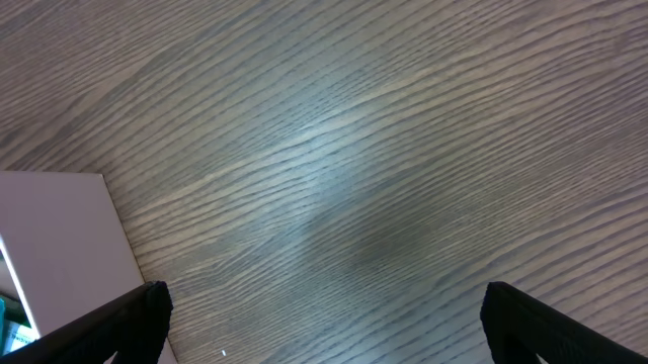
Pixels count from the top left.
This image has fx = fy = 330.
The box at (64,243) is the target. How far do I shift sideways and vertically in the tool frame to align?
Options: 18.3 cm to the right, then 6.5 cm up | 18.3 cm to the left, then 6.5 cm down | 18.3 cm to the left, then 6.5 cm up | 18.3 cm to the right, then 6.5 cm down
18.3 cm to the left, then 6.5 cm down
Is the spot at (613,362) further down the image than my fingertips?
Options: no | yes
yes
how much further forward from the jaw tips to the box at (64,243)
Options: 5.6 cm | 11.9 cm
11.9 cm
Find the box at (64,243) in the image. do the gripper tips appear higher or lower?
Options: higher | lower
lower
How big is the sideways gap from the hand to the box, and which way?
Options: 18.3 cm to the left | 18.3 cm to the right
18.3 cm to the left
